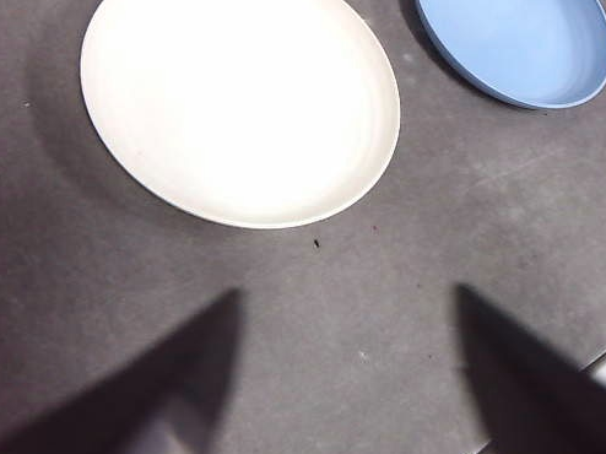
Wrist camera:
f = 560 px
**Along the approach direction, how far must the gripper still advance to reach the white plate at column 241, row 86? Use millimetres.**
264

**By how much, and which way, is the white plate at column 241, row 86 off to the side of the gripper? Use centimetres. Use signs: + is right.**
-7.4

